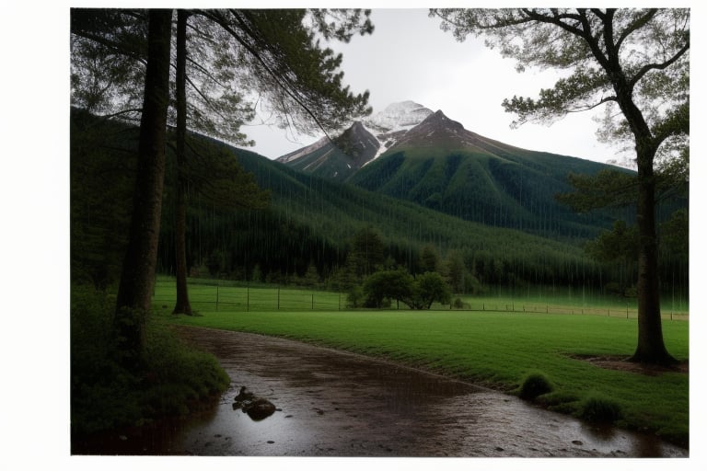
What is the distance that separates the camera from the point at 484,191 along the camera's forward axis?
10.2 m

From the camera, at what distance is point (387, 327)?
9.84 m

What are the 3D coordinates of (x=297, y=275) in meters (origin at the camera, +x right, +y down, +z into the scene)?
(-1.17, 0.84, 10.00)

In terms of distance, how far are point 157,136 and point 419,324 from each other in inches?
241

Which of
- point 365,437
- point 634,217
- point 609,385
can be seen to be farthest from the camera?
point 634,217

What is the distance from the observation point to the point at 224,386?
7.09 metres

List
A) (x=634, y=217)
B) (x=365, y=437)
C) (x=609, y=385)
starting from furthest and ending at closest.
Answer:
(x=634, y=217)
(x=609, y=385)
(x=365, y=437)

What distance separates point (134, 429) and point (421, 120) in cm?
643

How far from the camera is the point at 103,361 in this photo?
6.14 meters

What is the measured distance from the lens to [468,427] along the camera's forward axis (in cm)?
593

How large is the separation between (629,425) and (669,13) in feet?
20.9

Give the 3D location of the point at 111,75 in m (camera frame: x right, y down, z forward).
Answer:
(-3.95, -2.61, 7.76)

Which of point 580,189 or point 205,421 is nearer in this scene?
point 205,421

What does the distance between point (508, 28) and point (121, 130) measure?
7.09 metres

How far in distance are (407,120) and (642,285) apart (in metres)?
5.08

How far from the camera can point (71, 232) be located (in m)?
7.85

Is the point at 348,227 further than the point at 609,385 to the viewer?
Yes

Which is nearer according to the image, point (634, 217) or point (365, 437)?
point (365, 437)

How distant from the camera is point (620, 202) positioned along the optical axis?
8672 mm

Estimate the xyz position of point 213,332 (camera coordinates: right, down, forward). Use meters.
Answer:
(-2.94, 2.03, 9.95)

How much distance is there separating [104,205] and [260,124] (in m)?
3.46

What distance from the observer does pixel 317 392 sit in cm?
717

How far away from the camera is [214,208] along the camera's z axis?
10086 millimetres
